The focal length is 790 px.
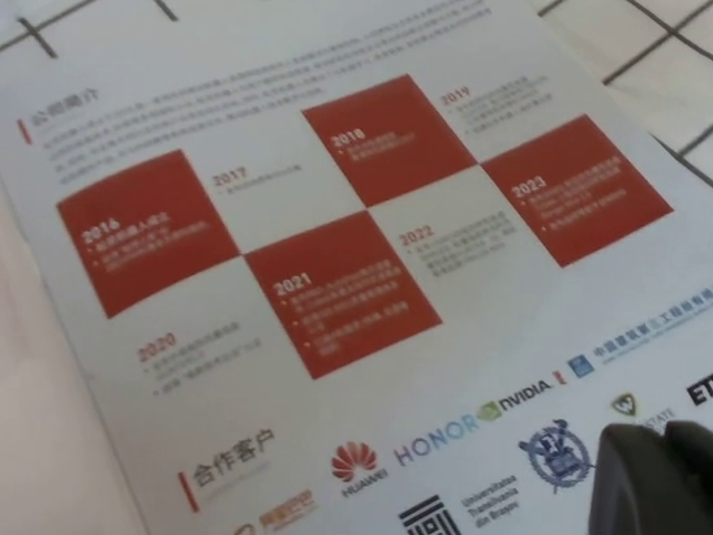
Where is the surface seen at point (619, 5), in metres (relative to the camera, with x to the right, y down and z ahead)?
(0.118, -0.117, 0.362)

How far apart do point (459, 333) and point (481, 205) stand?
5.7 cm

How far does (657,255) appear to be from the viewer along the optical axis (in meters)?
0.290

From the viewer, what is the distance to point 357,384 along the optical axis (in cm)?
25.6

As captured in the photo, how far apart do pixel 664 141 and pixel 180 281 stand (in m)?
0.198

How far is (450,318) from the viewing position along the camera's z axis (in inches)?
10.69

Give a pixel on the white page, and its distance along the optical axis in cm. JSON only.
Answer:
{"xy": [1, 417], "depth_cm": 24.4}

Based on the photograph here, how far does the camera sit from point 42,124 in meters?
0.319

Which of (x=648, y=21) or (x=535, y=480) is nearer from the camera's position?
(x=535, y=480)

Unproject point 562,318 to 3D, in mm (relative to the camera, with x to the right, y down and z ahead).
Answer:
(71, 18, 274)

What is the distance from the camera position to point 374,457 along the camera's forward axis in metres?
0.244

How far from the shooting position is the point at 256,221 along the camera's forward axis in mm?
290

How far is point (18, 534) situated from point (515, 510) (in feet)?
0.473

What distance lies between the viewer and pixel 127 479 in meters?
0.241

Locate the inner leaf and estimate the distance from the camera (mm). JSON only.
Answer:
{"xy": [366, 221], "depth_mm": 292}

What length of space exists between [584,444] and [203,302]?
13.4 centimetres

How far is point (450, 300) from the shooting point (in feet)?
0.903

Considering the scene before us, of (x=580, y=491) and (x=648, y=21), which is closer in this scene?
(x=580, y=491)
